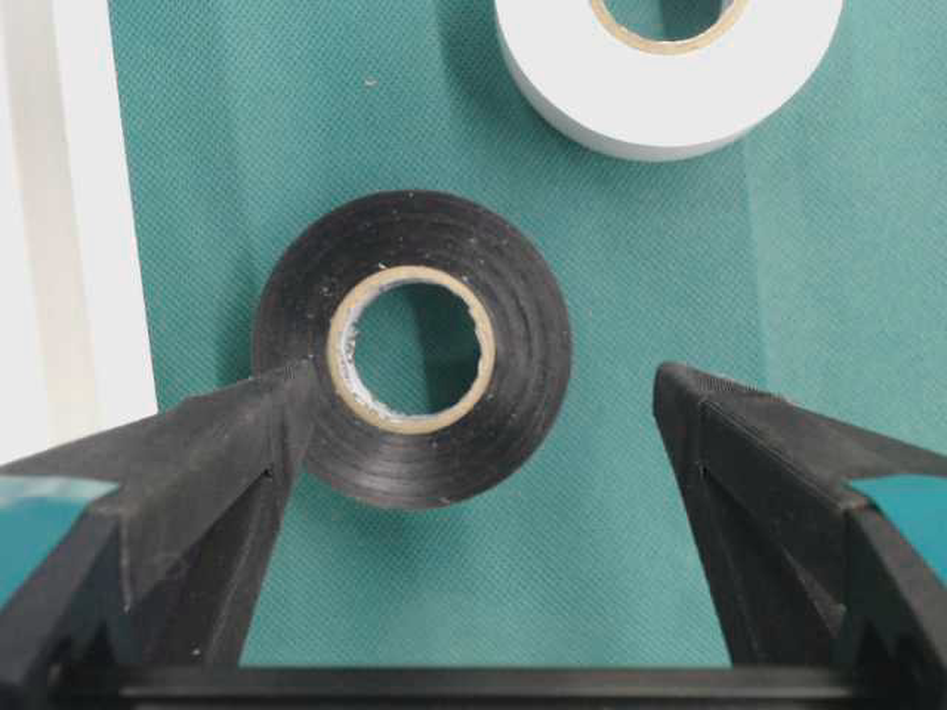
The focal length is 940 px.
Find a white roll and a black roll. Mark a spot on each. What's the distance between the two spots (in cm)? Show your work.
White roll: at (626, 95), depth ~ 20.4 cm
Black roll: at (382, 235), depth ~ 20.5 cm
Difference across the image ~ 6.1 cm
Depth difference = 20.5 - 20.4 = 0.1 cm
Straight-line distance = sqrt(difference across the image**2 + depth difference**2) = sqrt(6.1**2 + 0.1**2) = 6.1 cm
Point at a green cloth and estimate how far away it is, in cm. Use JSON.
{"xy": [774, 262], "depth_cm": 22.0}
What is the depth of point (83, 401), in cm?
22.3
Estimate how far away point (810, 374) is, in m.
0.220
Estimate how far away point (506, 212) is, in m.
0.222
